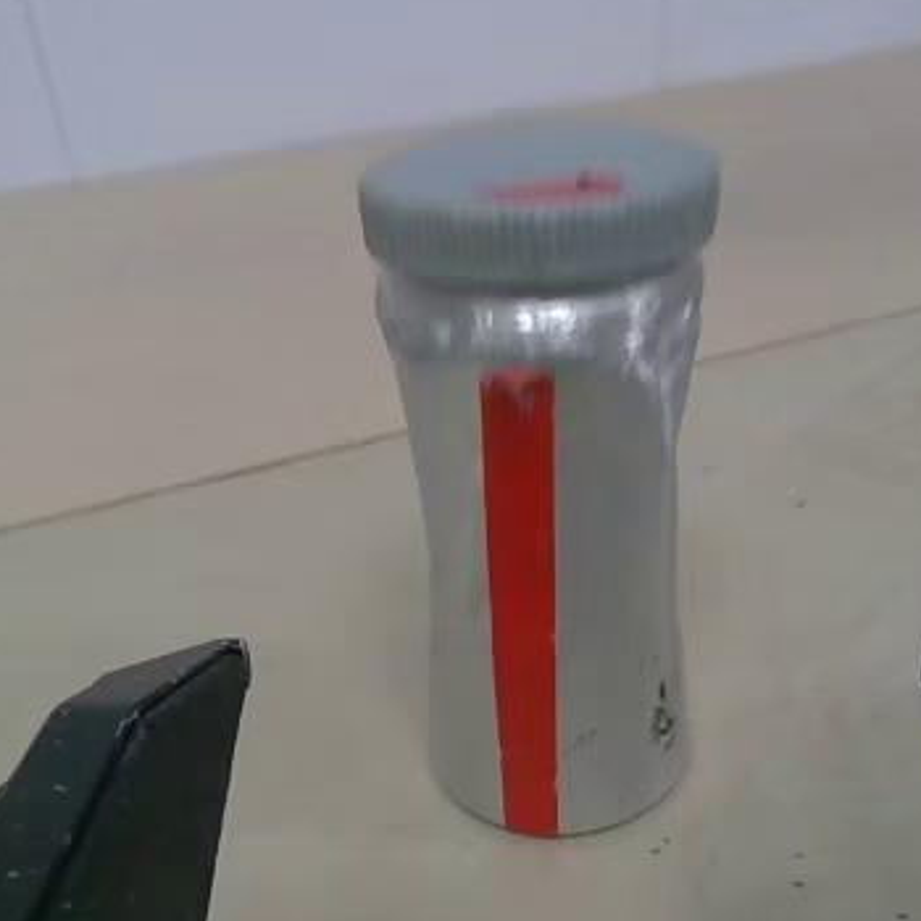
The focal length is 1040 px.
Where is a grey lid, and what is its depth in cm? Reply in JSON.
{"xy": [511, 206], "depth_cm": 12.8}
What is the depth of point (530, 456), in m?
0.147
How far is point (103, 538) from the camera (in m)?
0.281
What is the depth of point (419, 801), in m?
0.197
